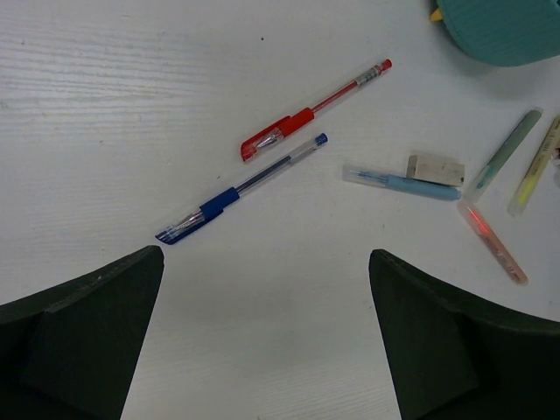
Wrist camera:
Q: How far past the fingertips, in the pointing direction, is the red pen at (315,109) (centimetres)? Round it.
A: Roughly 15 centimetres
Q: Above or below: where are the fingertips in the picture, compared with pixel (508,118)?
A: Below
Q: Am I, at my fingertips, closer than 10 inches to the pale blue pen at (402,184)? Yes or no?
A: Yes
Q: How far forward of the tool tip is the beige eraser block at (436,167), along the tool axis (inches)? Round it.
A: Roughly 5 inches
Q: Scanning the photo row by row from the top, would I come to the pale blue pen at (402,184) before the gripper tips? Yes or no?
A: Yes
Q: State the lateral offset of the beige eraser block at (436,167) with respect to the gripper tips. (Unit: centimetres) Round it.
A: Right: 14 centimetres
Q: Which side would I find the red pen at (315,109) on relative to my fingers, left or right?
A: Right
